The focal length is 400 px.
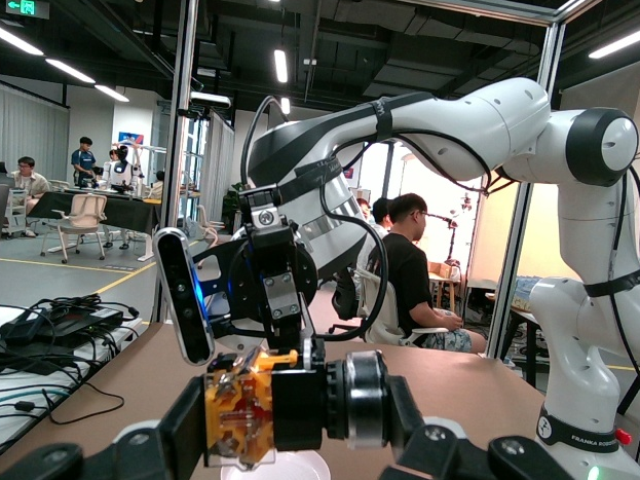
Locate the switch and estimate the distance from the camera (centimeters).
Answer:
(245,414), 14.0 centimeters

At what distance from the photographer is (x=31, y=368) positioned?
93.3 cm

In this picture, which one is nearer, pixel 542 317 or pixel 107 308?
pixel 542 317

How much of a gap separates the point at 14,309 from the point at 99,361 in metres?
0.37

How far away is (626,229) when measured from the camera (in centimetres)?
58.7

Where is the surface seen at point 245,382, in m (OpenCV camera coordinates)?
(-0.027, 0.051, 0.141)

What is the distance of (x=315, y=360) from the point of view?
148 mm

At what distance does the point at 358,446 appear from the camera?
5.62 inches

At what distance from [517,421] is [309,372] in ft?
3.50

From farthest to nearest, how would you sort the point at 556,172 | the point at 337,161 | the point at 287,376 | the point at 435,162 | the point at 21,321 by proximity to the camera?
the point at 21,321, the point at 556,172, the point at 435,162, the point at 337,161, the point at 287,376

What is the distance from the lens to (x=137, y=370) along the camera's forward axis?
1.00m

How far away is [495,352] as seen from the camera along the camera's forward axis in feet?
4.88

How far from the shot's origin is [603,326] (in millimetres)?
662

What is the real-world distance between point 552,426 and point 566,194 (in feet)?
1.46

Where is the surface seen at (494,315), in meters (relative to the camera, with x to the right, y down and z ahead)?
(0.665, 0.285, 1.500)

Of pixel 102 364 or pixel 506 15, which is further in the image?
pixel 506 15

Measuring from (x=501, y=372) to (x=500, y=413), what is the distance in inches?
12.21

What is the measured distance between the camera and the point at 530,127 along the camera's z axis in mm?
510
